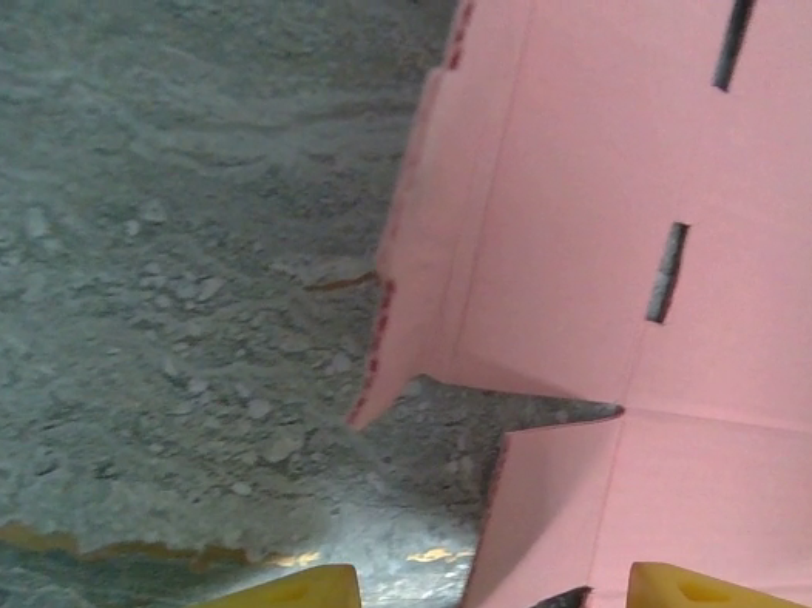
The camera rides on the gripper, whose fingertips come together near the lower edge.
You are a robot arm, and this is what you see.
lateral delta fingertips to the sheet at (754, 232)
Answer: Right by 6 centimetres
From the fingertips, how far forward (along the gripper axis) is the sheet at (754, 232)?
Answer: 6 centimetres
